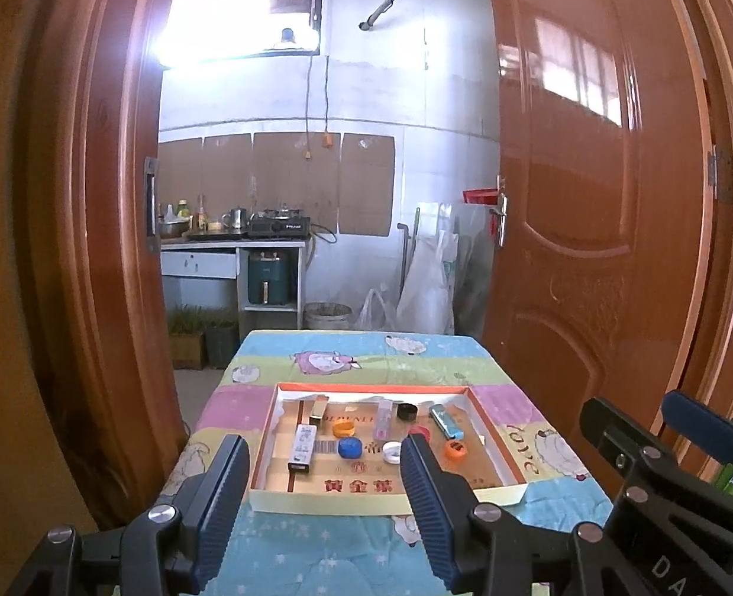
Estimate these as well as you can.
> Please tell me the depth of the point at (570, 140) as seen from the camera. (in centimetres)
About 78.1 cm.
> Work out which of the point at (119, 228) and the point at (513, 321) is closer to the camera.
The point at (119, 228).
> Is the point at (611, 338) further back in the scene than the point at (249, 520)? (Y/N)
Y.
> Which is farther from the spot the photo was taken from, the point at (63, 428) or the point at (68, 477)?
The point at (63, 428).
